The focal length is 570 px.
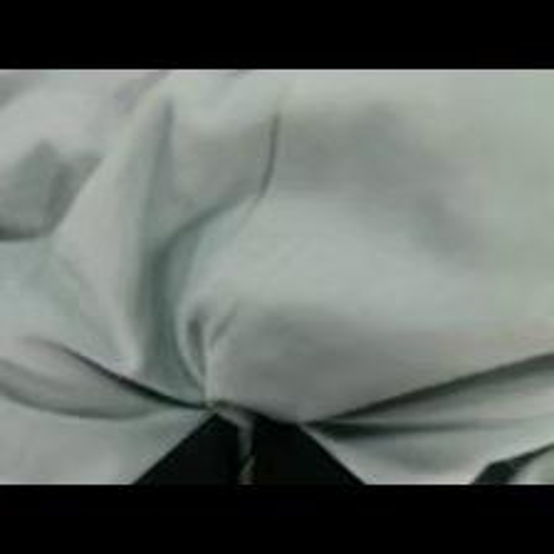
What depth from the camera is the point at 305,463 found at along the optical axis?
14.1 cm
